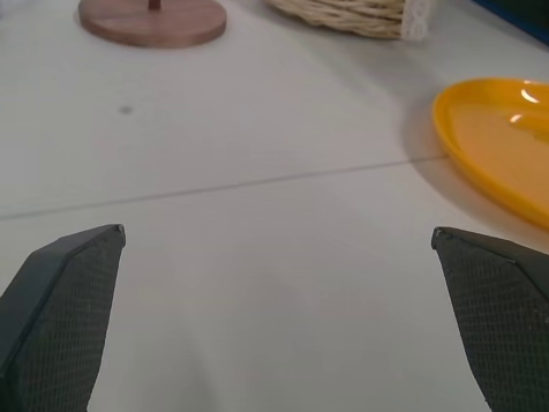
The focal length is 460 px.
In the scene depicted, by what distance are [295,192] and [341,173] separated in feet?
0.12

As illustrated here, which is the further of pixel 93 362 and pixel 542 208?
pixel 542 208

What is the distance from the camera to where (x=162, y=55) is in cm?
38.0

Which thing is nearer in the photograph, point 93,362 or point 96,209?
point 93,362

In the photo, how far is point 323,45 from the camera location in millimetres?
442

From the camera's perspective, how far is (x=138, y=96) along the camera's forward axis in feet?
1.05

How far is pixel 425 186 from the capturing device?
0.925ft

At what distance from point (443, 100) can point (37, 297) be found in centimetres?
33.5

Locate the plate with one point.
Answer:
(539, 151)

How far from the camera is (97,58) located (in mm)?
359

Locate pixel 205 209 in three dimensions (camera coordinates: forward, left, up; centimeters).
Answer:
(23.6, 3.6, -0.2)

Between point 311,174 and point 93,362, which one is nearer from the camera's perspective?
point 93,362

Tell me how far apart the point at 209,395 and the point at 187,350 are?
19mm

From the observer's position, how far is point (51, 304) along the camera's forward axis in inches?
2.53

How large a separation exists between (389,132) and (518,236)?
0.11 metres

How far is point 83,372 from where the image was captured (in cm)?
7.6

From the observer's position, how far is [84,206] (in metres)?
0.22

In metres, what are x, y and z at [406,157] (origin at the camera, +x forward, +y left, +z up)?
(0.305, -0.086, 0.032)
